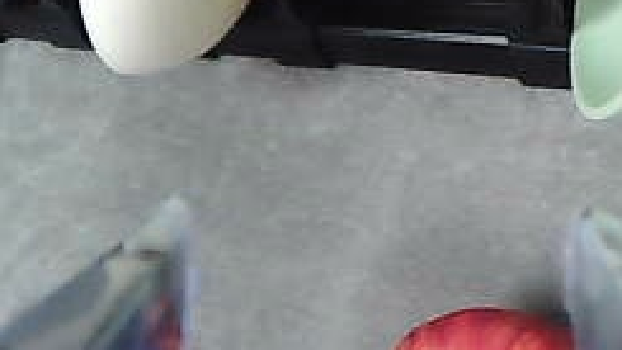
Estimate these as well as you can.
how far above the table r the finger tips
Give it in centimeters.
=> The drop is 22.6 cm.
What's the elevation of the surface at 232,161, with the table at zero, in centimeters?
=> Its height is 0.0 cm.
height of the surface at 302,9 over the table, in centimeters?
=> It's 2.8 cm up.
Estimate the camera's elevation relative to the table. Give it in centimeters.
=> It's 34.4 cm up.
